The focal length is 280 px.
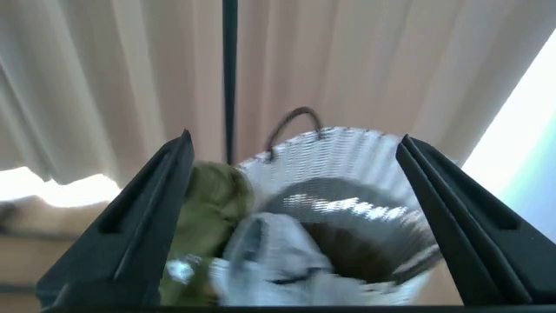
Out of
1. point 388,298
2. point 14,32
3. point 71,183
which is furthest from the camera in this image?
point 71,183

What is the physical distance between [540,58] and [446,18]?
0.228 m

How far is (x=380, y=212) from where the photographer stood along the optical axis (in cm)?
64.5

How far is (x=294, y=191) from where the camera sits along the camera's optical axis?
0.625 meters

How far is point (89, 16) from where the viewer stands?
62.2 centimetres

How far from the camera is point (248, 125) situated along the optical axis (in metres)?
0.847

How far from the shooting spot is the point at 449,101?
29.38 inches

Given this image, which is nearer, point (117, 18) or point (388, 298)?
point (388, 298)

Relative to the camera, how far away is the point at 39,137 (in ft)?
2.643

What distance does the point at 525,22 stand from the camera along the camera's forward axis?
2.014 feet

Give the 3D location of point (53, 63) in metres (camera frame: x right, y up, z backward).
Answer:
(-0.562, 0.232, -0.681)

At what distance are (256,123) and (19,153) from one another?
72.1cm

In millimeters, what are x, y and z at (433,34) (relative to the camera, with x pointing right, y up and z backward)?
(373, 294, -668)

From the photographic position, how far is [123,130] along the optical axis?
0.811m

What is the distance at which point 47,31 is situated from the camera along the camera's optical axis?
2.094ft

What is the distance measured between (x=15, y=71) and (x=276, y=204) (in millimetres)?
733

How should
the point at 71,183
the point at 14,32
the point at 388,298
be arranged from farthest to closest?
1. the point at 71,183
2. the point at 14,32
3. the point at 388,298

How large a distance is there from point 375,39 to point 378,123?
0.782 ft

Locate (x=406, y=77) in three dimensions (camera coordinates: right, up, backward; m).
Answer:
(0.339, 0.209, -0.739)

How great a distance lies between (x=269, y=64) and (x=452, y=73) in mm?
469

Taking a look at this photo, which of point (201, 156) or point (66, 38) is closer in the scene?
point (66, 38)

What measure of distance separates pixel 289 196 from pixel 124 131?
1.769 feet

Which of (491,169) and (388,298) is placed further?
(491,169)
